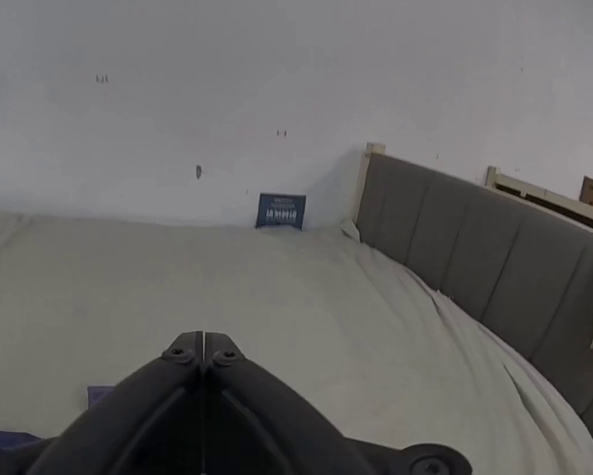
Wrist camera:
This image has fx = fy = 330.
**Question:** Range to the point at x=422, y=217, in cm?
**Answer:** 88.5 cm from the camera.

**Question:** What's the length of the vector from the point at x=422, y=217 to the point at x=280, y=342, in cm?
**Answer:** The distance is about 53.7 cm.

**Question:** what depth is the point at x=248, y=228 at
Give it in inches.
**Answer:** Approximately 43.4 in.

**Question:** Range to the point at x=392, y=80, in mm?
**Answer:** 1183 mm from the camera.

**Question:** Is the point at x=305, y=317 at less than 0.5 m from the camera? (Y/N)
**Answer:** N

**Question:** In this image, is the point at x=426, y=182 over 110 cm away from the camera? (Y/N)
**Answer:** N

